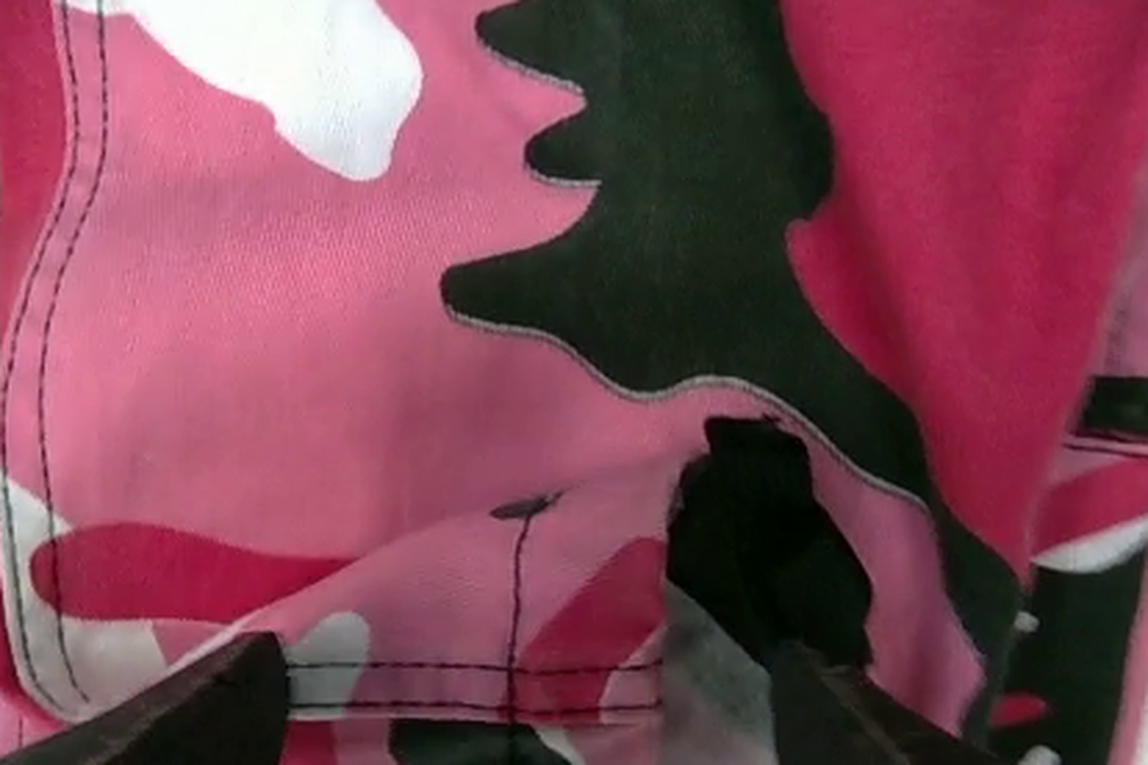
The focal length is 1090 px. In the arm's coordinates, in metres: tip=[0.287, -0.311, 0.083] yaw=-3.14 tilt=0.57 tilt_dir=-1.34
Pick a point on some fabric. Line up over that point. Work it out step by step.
Fabric: at (519, 289)
Going straight down, the gripper lands at: (525, 665)
Gap right in the picture ≈ -0.007 m
Gap up in the picture ≈ 0.047 m
Picture right, in the arm's axes = (cos(yaw), sin(yaw)) = (cos(-3.14), sin(-3.14)) = (-1.000, -0.002)
Picture up, in the arm's axes = (-sin(yaw), cos(yaw)) = (0.002, -1.000)
Move = gap right × picture right + gap up × picture up = -0.007 × (-1.000, -0.002) + 0.047 × (0.002, -1.000) = (0.007, -0.047) m
Goal = tip + move = (0.287, -0.311) + (0.007, -0.047) = (0.294, -0.358) m
Distance to move = √(0.007² + (-0.047)²) = 0.048 m
Lined up before the move (within 0.02 m)? 0.048 ≥ 0.02, so no
